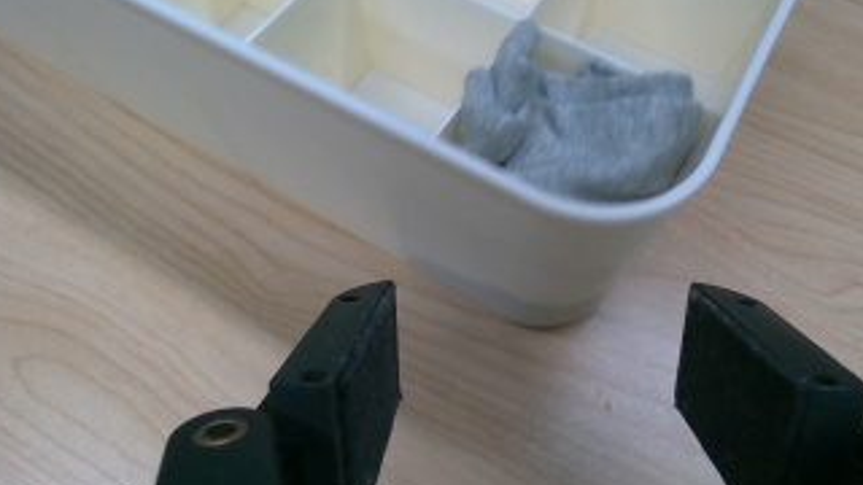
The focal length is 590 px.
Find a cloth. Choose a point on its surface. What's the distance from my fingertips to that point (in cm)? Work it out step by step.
Where the fingertips would meet: pixel (538, 352), depth: about 11.2 cm
Cloth: pixel (583, 117), depth: about 15.5 cm
Forward = object depth - fingertip depth = 15.5 - 11.2 = 4.3 cm
Right of the fingertips: about 1.6 cm
Down from the fingertips: about -5.9 cm
Straight-line distance = sqrt(forward^2 + right^2 + down^2) = sqrt(4.3^2 + 1.6^2 + (-5.9)^2) = 7.5 cm
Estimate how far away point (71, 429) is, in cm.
16.0
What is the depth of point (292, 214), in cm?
18.8
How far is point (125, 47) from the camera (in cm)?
14.3
